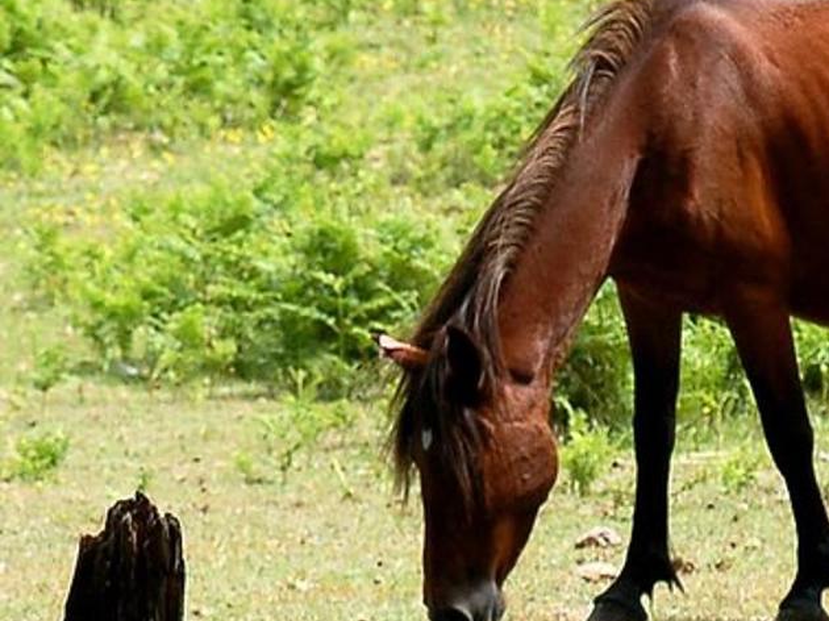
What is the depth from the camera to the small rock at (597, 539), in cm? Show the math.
Edges: (573, 543), (620, 541)
Actual span parallel to the image plane ~ 20.0 cm
Span in the image = sqrt((620 - 573)**2 + (543 - 541)**2) = 47 px
Focal length ~ 5750 px
Depth = focal length * actual span / span in the image = 5750 * 20.0 / 47 = 2446.8 cm
